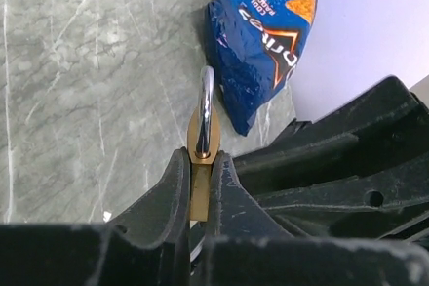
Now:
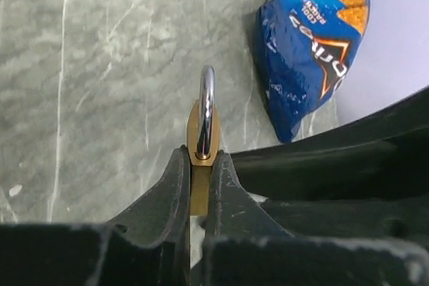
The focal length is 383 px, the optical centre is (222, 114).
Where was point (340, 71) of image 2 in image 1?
[291, 61]
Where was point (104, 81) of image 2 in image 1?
[53, 91]
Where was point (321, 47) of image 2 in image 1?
[271, 38]
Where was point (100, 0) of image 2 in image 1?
[43, 9]
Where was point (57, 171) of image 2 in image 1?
[10, 185]
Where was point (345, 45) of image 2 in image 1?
[295, 35]
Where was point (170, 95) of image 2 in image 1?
[123, 98]
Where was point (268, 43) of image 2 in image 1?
[218, 39]
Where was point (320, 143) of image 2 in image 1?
moved
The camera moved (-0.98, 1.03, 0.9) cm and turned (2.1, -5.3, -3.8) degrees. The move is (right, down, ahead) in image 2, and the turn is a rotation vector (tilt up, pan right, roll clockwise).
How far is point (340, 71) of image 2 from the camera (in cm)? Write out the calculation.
In image 1: (291, 61)
Lens distortion: small
Corrected for the turn = (291, 61) rotated by (-2.1, 5.3, 3.8) degrees = (331, 80)
Disparity in x = 331 - 340 = -9 px, too small to triangulate
Depth: about 48.1 cm
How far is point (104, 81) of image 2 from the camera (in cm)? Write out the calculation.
In image 1: (53, 91)
Lens distortion: small
Corrected for the turn = (53, 91) rotated by (-2.1, 5.3, 3.8) degrees = (95, 96)
Disparity in y = 96 - 81 = 15 px
Pixels from centre = 96 - 114 = -18 px
Depth = (focal length * move down - pixels from centre * move ahead) / disparity = (383 * 1.03 - (-18) * 0.9) / 15 = (394.49 - (-16.2)) / 15 = 410.69 / 15 = 27.4 cm
